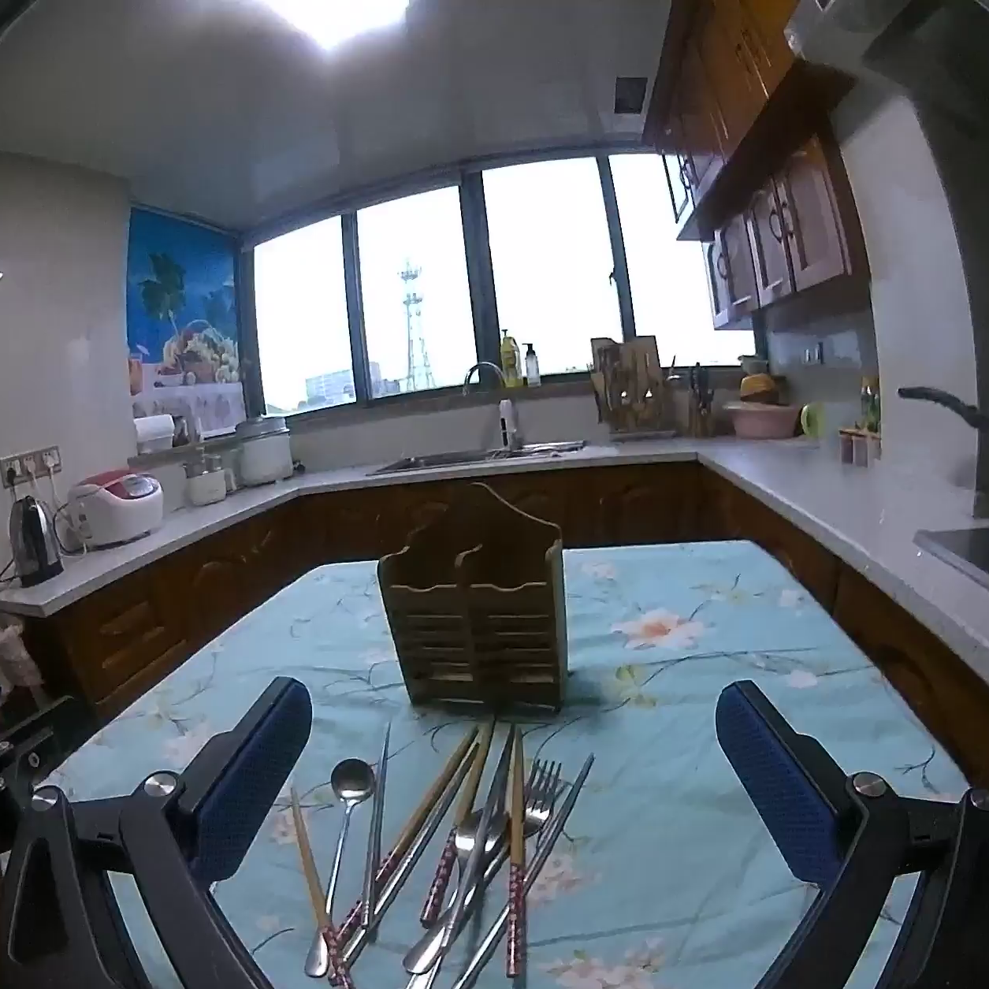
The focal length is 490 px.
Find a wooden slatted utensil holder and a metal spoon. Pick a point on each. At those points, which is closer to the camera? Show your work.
Wooden slatted utensil holder: pixel (472, 589), depth ~ 36.6 cm
Metal spoon: pixel (350, 777), depth ~ 30.9 cm
Comparison: 30.9 < 36.6
Closer: metal spoon
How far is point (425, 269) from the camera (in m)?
1.918
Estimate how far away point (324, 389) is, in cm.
213.2
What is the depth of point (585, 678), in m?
0.419
